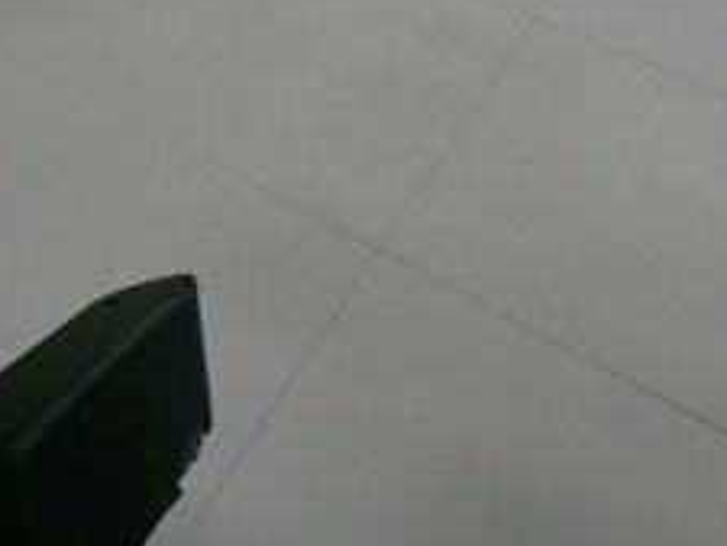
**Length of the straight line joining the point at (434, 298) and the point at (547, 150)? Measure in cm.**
It comes to 5.6 centimetres.

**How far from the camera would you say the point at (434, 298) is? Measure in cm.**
Roughly 18.9 centimetres from the viewpoint.

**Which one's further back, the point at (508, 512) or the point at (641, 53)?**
Looks like the point at (641, 53).

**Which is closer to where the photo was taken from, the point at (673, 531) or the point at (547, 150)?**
Going with the point at (673, 531).

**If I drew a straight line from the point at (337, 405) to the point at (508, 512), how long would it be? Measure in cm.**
Just about 5.0 centimetres.

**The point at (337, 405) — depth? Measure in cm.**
18.3 centimetres.

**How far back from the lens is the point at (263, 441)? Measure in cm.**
18.3 centimetres from the camera.

